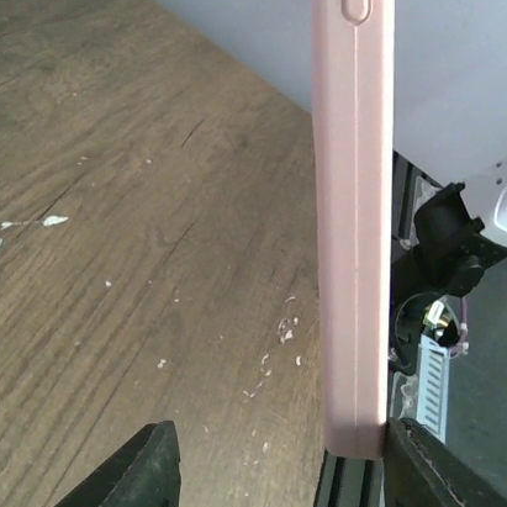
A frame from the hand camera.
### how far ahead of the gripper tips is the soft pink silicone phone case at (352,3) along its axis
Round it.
1cm

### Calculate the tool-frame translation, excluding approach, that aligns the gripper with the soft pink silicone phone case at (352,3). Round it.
right by 1cm / up by 8cm

